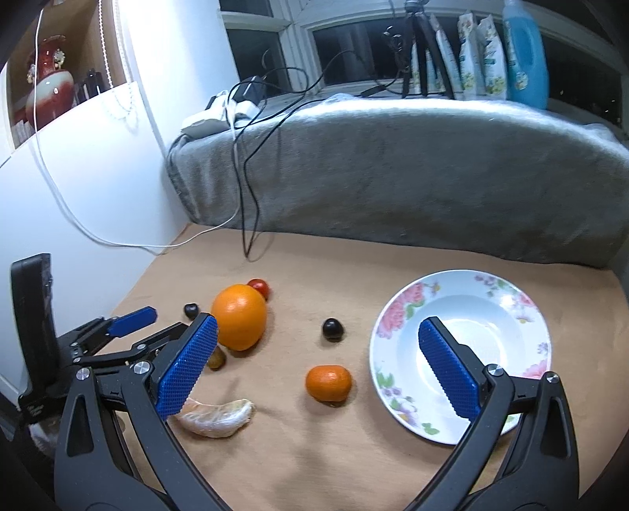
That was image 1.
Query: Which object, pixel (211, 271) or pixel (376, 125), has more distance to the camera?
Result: Pixel (211, 271).
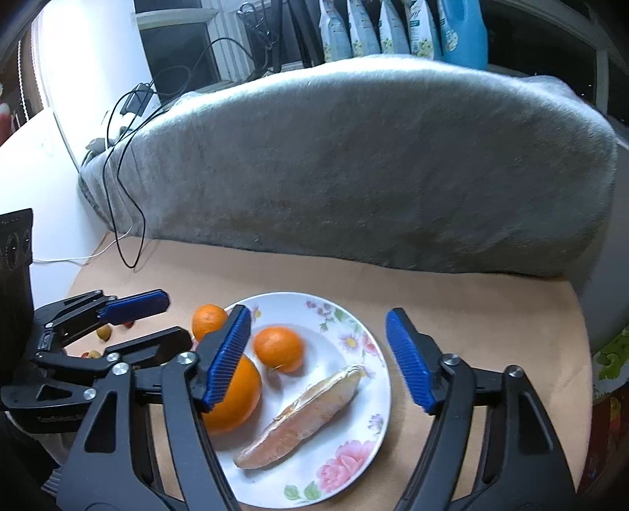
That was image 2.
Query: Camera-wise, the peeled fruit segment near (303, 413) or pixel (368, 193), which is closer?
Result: The peeled fruit segment near (303, 413).
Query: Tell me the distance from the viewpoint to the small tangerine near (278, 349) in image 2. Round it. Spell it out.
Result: Sixteen centimetres.
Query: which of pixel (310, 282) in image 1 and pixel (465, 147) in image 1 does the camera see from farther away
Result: Pixel (310, 282) in image 1.
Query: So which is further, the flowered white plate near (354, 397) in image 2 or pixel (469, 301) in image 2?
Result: Pixel (469, 301) in image 2.
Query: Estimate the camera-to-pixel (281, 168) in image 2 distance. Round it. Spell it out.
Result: Twenty centimetres.
